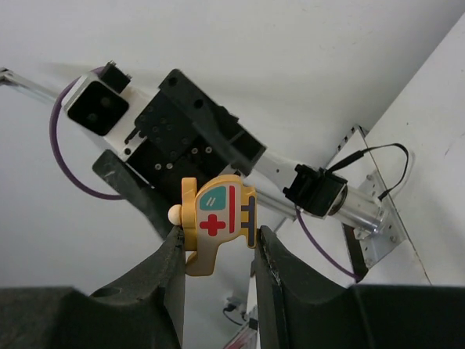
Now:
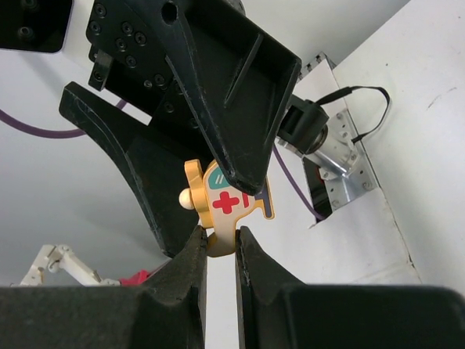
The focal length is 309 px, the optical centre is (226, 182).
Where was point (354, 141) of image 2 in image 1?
[380, 198]
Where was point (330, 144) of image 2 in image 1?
[354, 203]
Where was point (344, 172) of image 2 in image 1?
[375, 228]
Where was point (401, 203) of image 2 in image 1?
[429, 252]
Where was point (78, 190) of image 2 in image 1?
hidden
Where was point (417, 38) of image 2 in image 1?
[430, 96]
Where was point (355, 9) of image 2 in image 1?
[377, 84]
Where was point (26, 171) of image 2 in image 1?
[116, 257]
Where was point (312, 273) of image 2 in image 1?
hidden
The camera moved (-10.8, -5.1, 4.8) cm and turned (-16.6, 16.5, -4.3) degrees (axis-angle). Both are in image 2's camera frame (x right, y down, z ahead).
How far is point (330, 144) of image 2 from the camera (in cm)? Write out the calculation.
Same point in image 1: (354, 203)
Lens distortion: small
With the camera's turn undone = (354, 203) rotated by (16.6, -16.5, 4.3) degrees = (261, 119)
Shift in x = 261 - 330 = -69 px
Pixels from centre = 261 - 226 = 35 px
Depth = (focal length × move right - pixels from centre × move ahead) / shift = (309 × (-10.8) - 35 × 4.8) / (-69) = (-3337.2 - 168) / (-69) = -3505.2 / (-69) = 50.8 cm
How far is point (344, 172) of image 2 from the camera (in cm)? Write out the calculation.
Same point in image 1: (375, 228)
Lens distortion: small
With the camera's turn undone = (375, 228) rotated by (16.6, -16.5, 4.3) degrees = (275, 144)
Shift in x = 275 - 344 = -69 px
Pixels from centre = 275 - 226 = 49 px
Depth = (focal length × move right - pixels from centre × move ahead) / shift = (309 × (-10.8) - 49 × 4.8) / (-69) = (-3337.2 - 235.2) / (-69) = -3572.4 / (-69) = 51.8 cm
